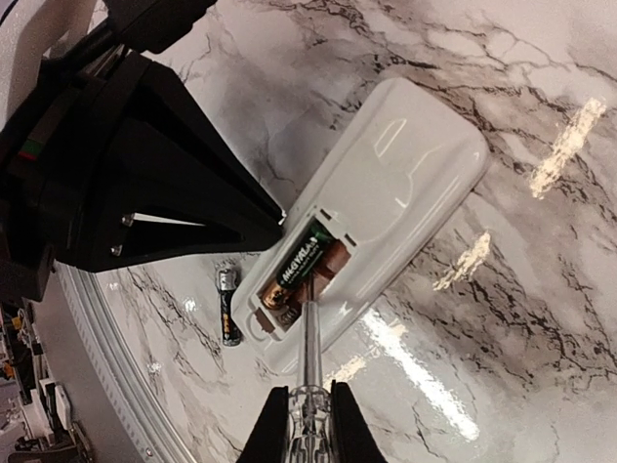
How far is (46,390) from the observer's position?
53.4 centimetres

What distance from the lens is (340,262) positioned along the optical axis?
0.12 metres

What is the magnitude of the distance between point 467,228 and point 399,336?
5.1cm

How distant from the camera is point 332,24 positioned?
136mm

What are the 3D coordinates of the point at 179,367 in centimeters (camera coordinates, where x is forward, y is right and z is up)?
(22.1, -9.4, -10.0)

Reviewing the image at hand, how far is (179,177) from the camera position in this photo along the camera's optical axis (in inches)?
3.57

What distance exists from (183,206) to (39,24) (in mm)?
67

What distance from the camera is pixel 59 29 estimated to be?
0.06 meters

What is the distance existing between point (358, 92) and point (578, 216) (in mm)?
98

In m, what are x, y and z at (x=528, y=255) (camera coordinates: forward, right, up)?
(0.100, 0.076, -0.008)

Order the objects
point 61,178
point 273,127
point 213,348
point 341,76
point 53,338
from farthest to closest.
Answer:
point 53,338
point 213,348
point 273,127
point 341,76
point 61,178

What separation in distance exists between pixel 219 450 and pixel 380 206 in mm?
213

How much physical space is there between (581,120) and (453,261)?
70mm

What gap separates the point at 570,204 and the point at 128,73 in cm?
15.0

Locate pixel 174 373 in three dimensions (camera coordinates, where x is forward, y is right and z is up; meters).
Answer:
(0.226, -0.101, -0.108)

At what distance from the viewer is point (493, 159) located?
0.10 metres

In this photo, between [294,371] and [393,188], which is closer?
[393,188]

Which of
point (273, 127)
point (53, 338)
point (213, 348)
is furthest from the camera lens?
point (53, 338)

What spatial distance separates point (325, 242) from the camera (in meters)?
0.12

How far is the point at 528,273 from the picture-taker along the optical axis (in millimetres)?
100

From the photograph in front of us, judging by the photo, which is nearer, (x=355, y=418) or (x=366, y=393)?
(x=355, y=418)

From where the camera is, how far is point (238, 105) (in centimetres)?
17.1
